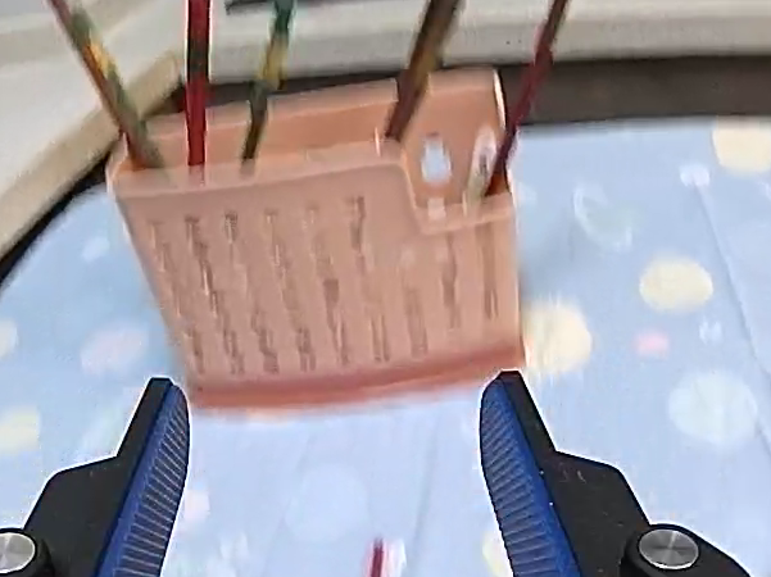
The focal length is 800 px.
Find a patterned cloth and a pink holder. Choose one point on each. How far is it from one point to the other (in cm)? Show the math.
Patterned cloth: pixel (760, 322), depth: about 39.2 cm
Pink holder: pixel (331, 269), depth: about 36.8 cm
Difference in the image plane: about 23.9 cm
Depth difference = 39.2 - 36.8 = 2.4 cm
Total distance = sqrt(difference in the image plane^2 + depth difference^2) = sqrt(23.9^2 + 2.4^2) = 24.0 cm
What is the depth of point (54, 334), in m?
0.51
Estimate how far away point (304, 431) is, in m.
0.40
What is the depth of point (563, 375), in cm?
39.5
